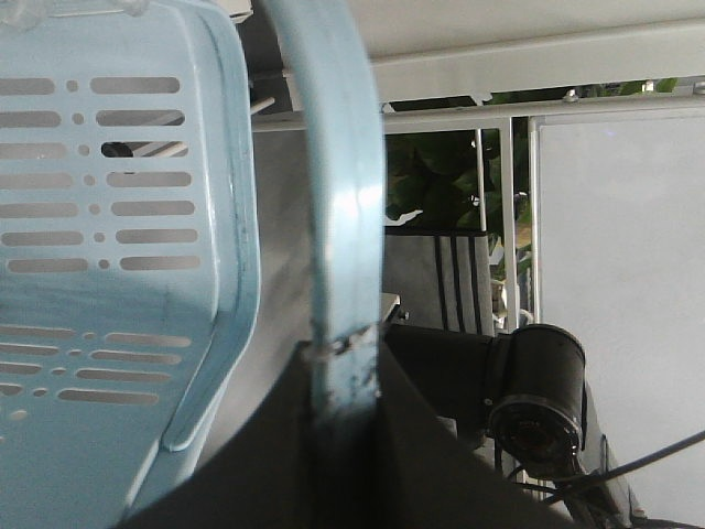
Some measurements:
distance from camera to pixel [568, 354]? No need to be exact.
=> roughly 41 cm
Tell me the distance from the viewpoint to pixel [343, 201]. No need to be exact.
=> roughly 9 cm
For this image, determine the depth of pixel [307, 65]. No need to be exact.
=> roughly 8 cm
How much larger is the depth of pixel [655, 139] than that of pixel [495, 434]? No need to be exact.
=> roughly 48 cm
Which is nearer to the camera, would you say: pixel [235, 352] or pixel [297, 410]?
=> pixel [297, 410]
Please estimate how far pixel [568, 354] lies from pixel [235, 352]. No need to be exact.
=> roughly 26 cm
